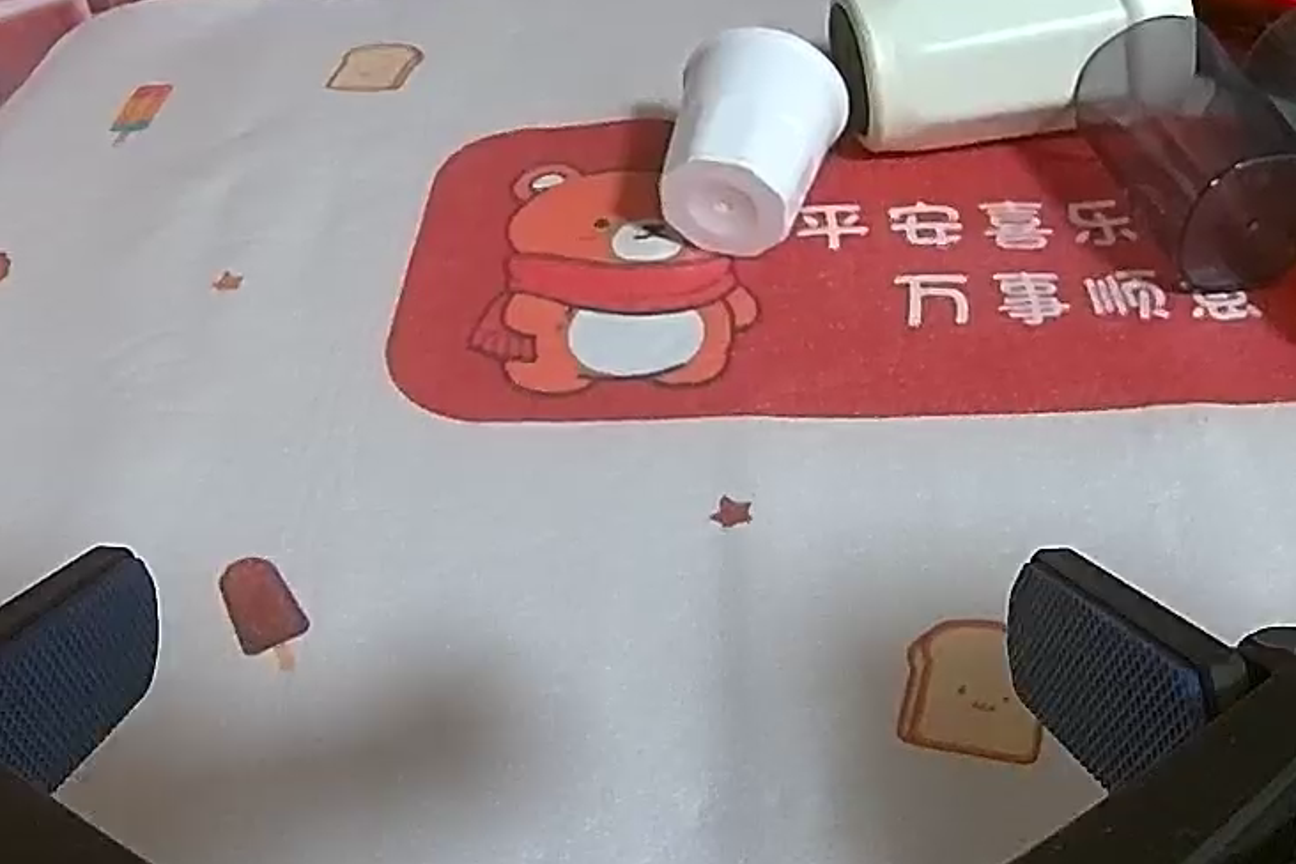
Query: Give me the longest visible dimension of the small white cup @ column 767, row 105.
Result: 3.3 inches.
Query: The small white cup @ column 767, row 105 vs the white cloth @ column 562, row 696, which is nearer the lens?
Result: The white cloth.
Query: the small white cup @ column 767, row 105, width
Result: 2.1 inches.
